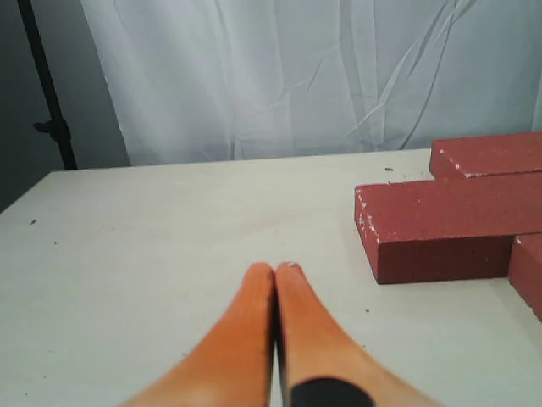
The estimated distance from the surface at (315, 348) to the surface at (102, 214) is 22 inches.
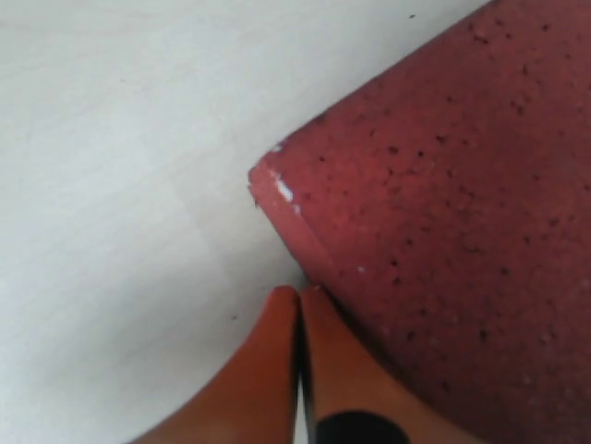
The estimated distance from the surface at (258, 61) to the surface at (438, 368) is 4 inches.
